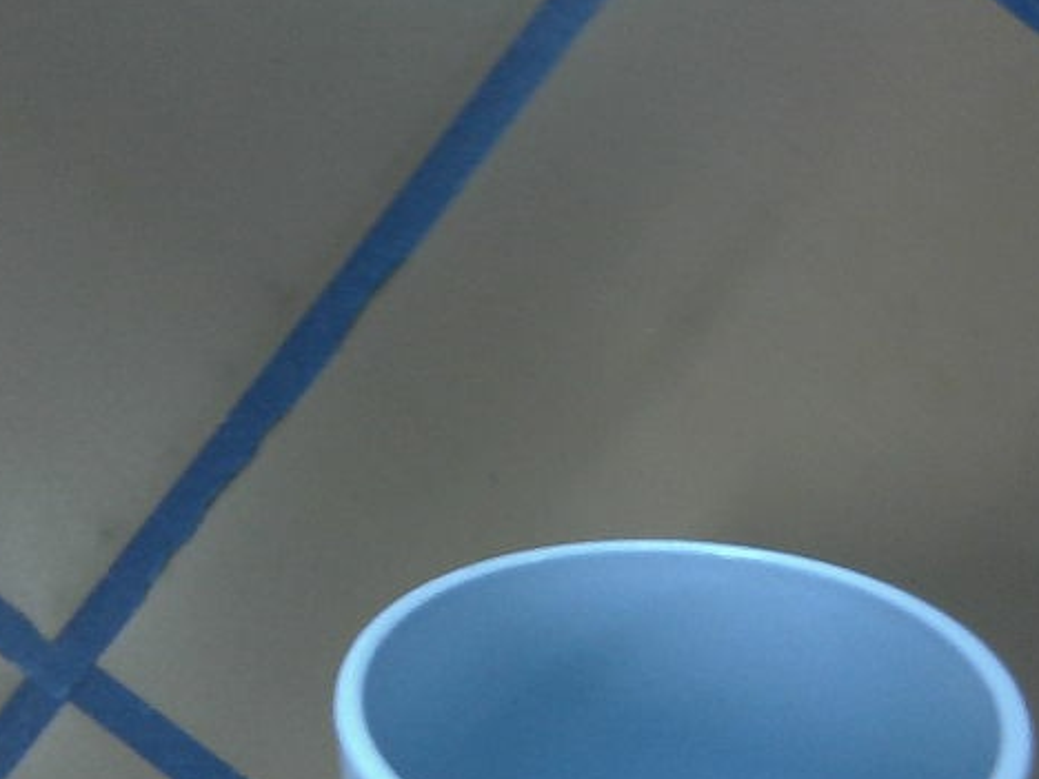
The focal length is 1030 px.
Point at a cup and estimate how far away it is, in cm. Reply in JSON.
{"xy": [642, 762], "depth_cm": 16.1}
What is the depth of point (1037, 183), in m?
0.220
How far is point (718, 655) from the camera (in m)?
0.159
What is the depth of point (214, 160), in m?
0.219
